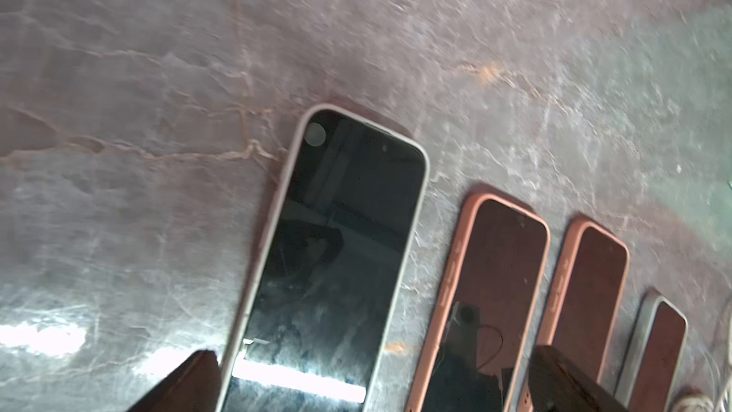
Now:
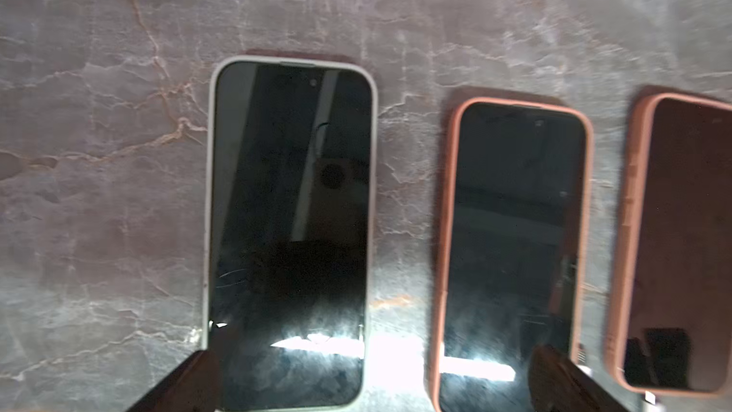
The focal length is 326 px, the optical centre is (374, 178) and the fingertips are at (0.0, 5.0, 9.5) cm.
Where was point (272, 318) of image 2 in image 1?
[298, 354]
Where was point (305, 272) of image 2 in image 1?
[337, 314]
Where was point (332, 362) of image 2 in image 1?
[340, 401]
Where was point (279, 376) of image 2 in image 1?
out of view
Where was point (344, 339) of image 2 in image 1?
[355, 380]
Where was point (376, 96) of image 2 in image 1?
[427, 172]
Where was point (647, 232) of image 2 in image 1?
[563, 317]
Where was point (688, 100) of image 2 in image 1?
[600, 230]
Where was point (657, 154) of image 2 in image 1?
[578, 263]
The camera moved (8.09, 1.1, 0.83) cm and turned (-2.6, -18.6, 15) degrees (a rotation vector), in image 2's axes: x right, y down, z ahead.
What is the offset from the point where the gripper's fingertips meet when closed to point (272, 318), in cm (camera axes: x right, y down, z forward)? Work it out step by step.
In image 1: (298, 354)
Lens distortion: small
With the camera's turn undone = (298, 354) rotated by (2.6, 18.6, -15) degrees = (450, 335)
Parallax in x = 450 − 272 = 178 px
Pixels from centre = 450 − 374 = 76 px
Depth = (focal length × move right − pixels from centre × move ahead) / parallax = (326 × 8.09 − 76 × 0.83) / 178 = (2637.34 − 63.08) / 178 = 2574.26 / 178 = 14.5 cm
Right of the camera ≈ -4.6 cm
Down from the camera ≈ 5.8 cm
From the fingertips = (right, down, depth) − fingertips = (-4.6, 5.8, 14.5) − (0.0, 5.0, 9.5) = (-4.6, 0.8, 5.0) cm
Is that point where the fingertips would close? no
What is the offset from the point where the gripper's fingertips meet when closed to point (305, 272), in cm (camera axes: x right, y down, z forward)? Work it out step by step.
In image 1: (337, 314)
Lens distortion: small
With the camera's turn undone = (337, 314) rotated by (2.6, 18.6, -15) degrees = (478, 292)
Parallax in x = 478 − 305 = 173 px
Pixels from centre = 478 − 374 = 104 px
Depth = (focal length × move right − pixels from centre × move ahead) / parallax = (326 × 8.09 − 104 × 0.83) / 173 = (2637.34 − 86.32) / 173 = 2551.02 / 173 = 14.7 cm
Right of the camera ≈ -3.1 cm
Down from the camera ≈ 4.0 cm
From the fingertips = (right, down, depth) − fingertips = (-3.1, 4.0, 14.7) − (0.0, 5.0, 9.5) = (-3.1, -1.0, 5.2) cm
Is that point where the fingertips would close? no
